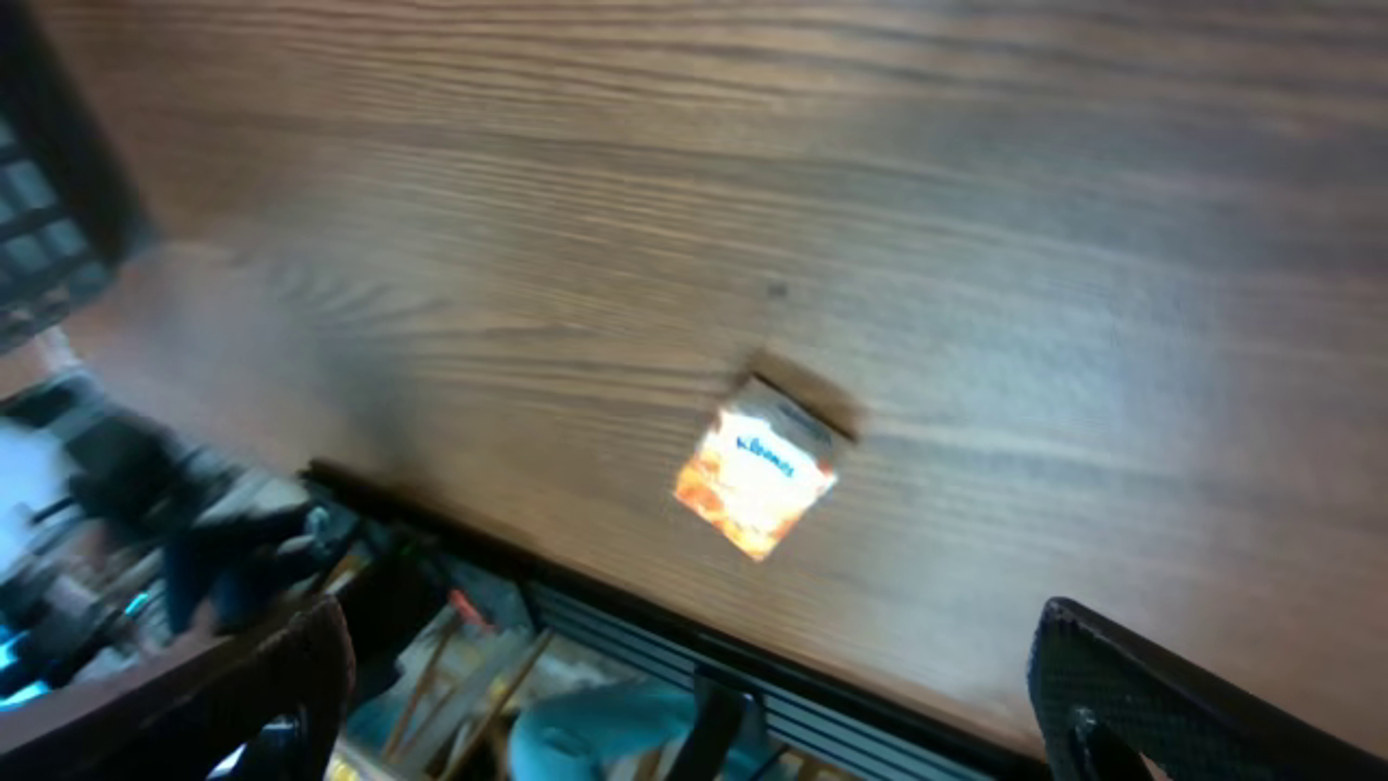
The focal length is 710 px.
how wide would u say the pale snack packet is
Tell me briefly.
Close to 2.0 inches.
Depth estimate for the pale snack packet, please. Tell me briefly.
It's about 11.1 inches away.
